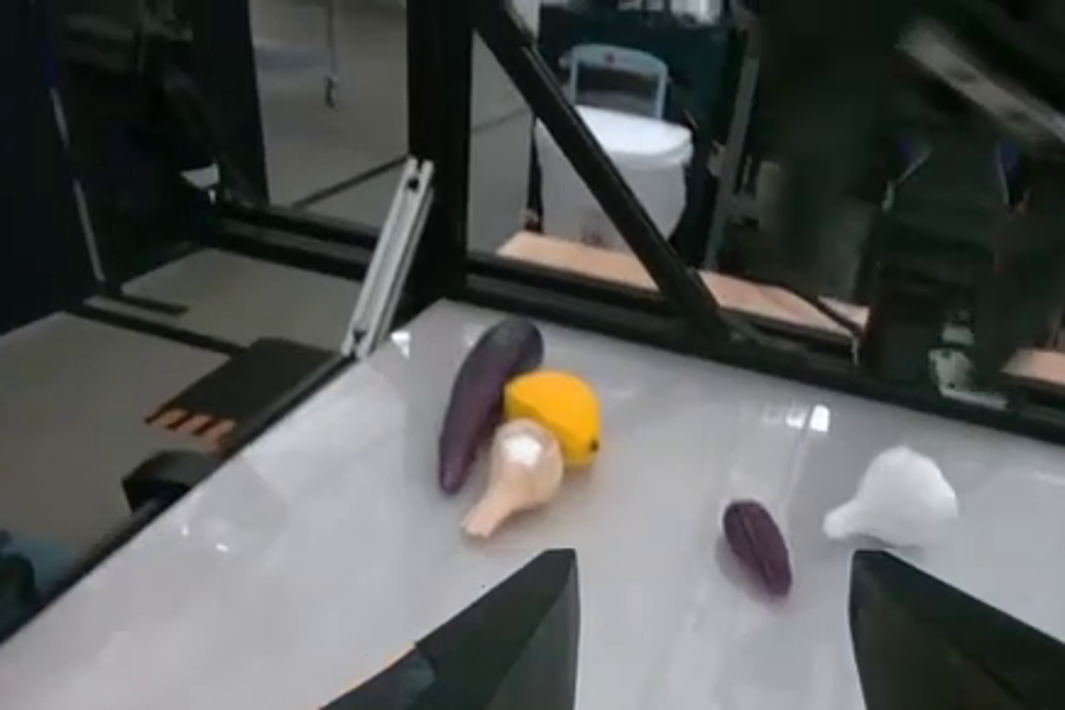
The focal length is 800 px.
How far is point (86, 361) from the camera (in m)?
2.07
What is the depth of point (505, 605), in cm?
8.5
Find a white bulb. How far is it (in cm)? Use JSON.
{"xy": [894, 495], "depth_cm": 42.8}
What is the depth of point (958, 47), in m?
0.22
